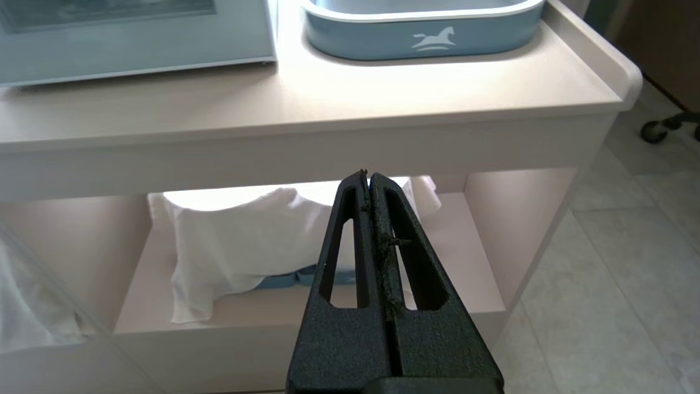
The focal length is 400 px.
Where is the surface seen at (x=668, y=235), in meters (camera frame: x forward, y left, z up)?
(1.451, -1.126, -0.136)

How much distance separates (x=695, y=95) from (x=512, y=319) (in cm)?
151.7

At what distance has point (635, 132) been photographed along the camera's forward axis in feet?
5.956

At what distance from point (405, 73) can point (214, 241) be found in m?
0.466

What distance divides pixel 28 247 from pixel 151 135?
34.6cm

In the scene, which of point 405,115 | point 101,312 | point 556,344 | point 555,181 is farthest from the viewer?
point 556,344

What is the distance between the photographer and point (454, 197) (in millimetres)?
1038

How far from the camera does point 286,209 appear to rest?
2.396 feet

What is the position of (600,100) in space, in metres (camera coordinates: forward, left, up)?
(0.469, -0.285, 0.110)

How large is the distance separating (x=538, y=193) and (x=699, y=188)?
4.614ft

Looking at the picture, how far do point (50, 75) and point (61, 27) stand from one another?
7.0cm

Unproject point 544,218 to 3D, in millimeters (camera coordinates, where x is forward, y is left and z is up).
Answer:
(650, -309, -34)

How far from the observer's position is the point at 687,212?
4.986 feet

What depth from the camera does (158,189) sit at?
0.520 metres

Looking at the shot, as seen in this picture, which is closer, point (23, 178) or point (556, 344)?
point (23, 178)

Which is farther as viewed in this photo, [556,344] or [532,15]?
[556,344]

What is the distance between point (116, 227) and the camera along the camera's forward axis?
0.839 metres

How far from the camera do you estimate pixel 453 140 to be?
1.619 feet

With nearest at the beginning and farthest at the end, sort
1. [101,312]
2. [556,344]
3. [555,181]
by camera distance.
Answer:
[555,181], [101,312], [556,344]

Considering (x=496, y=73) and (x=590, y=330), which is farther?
(x=590, y=330)

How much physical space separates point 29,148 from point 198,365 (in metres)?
0.665

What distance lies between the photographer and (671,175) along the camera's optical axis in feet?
5.392

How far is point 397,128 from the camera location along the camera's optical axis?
47.4 cm
